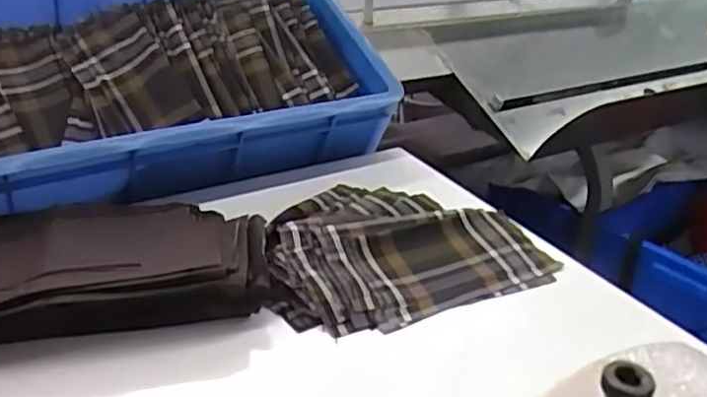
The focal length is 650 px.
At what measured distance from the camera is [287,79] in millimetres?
774

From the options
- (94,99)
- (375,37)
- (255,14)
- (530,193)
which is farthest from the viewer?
(530,193)

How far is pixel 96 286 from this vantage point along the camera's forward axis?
46.7 cm

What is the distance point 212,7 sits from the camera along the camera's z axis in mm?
778

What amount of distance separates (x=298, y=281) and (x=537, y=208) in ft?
3.199

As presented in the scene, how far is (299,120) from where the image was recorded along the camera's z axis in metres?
0.720

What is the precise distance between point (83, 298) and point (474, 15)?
111.6 cm

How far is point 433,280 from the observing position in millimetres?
559

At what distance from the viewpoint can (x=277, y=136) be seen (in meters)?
0.716

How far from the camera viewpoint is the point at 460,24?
1335 mm

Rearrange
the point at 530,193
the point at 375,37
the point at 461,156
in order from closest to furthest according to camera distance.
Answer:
1. the point at 375,37
2. the point at 530,193
3. the point at 461,156

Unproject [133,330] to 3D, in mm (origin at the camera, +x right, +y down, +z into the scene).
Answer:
(-166, 100, 495)

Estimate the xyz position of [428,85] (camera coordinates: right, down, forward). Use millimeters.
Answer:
(129, -195, 1125)

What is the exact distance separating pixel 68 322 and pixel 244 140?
11.07 inches

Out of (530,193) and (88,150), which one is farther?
(530,193)

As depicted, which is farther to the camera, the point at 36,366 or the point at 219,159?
the point at 219,159

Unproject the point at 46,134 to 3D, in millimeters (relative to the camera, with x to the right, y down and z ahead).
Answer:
(-318, -66, 682)

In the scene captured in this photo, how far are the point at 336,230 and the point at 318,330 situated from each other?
9.7 centimetres

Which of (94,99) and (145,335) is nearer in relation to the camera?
(145,335)

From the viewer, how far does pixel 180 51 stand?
723 millimetres

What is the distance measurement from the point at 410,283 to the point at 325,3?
0.456 metres

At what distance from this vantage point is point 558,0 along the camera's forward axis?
1.462m

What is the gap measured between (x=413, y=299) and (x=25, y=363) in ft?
0.956
